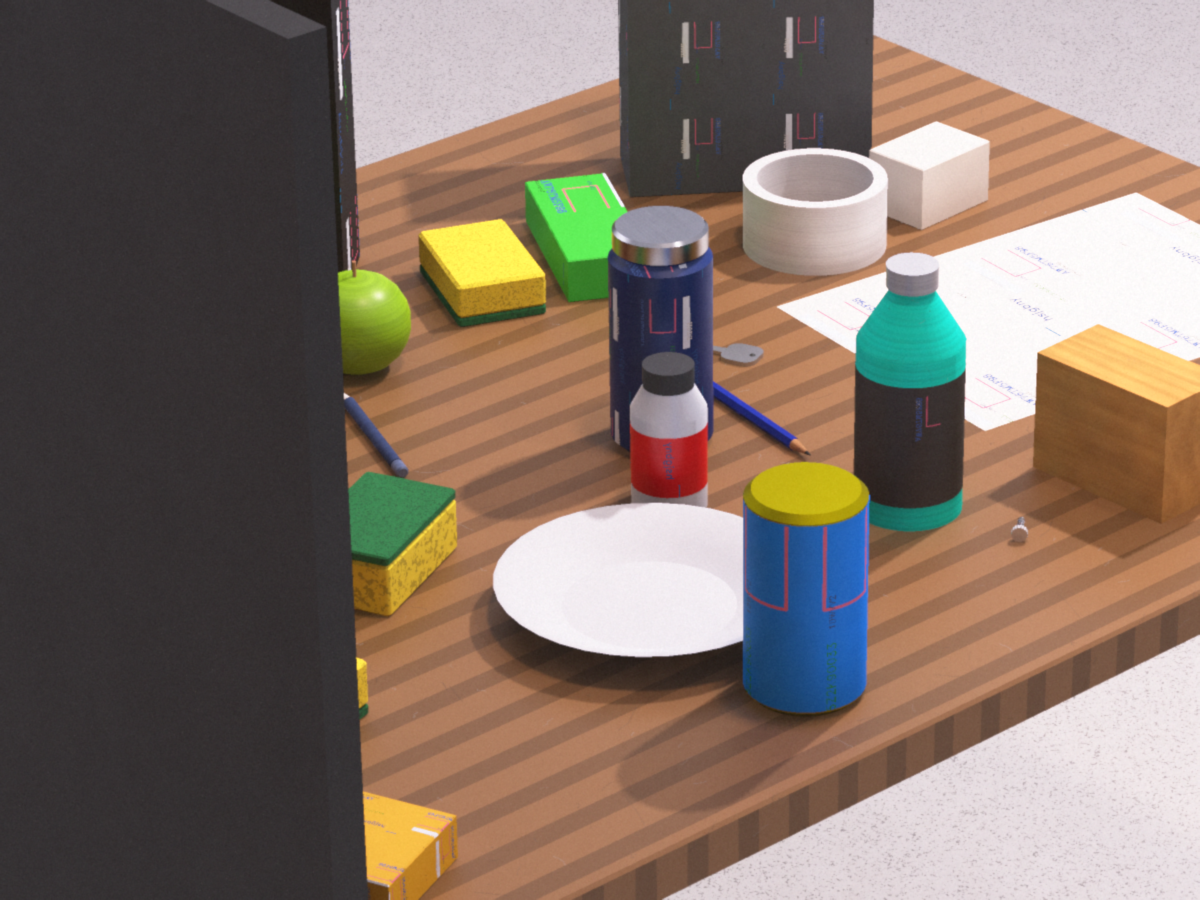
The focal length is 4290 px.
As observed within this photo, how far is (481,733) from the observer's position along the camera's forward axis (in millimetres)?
2262

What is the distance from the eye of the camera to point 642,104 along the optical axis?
2.83 meters

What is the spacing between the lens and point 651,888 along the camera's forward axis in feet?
7.09

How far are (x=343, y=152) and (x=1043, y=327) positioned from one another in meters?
0.45

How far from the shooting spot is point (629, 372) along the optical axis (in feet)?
8.23

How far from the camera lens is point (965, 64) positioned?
4862mm

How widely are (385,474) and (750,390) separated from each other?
9.48 inches

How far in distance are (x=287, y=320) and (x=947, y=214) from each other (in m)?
1.03

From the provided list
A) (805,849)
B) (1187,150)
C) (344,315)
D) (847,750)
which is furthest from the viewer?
(1187,150)

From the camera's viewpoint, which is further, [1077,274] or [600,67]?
[600,67]

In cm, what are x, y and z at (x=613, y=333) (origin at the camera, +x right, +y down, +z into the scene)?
(0.8, -6.8, 250.8)

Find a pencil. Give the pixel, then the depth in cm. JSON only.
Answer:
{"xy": [758, 419], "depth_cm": 256.2}

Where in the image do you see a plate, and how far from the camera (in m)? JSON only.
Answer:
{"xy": [629, 580], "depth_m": 2.397}

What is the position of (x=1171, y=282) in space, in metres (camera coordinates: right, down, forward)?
(0.365, -0.107, 2.736)

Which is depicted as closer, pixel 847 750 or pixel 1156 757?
pixel 847 750

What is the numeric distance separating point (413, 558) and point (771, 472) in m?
0.24

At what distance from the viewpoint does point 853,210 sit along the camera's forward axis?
8.986ft

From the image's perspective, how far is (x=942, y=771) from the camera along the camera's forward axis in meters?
3.53

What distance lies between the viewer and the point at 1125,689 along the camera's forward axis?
364.1 centimetres
